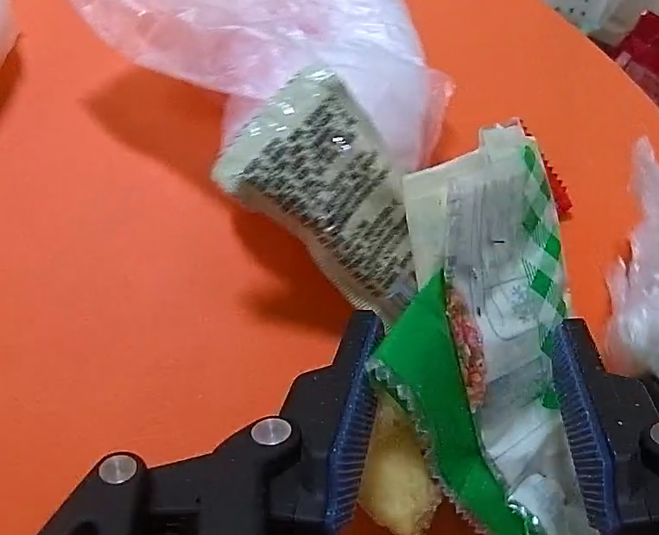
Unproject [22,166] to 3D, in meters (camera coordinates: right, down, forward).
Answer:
(-0.109, -0.030, 0.169)

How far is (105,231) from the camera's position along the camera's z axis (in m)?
0.17

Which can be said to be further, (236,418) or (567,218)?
(567,218)

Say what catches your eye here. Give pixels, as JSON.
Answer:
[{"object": "pink-clear plastic bag", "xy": [222, 6]}]

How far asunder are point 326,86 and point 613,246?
0.13m

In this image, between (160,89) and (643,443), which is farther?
(160,89)

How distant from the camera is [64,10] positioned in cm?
20.5

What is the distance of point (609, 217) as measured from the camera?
0.20m

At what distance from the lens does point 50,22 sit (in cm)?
20.1

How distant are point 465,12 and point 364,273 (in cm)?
18.0

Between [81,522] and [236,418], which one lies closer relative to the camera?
[81,522]

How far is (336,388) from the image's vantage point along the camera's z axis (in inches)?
3.81

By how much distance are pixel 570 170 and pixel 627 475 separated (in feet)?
0.54

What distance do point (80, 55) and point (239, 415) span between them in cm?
15.1

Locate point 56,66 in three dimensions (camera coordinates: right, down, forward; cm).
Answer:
(-11.4, -7.3, 19.1)

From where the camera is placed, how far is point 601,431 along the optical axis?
0.274 feet

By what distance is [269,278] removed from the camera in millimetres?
167

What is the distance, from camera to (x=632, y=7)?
122.2 centimetres
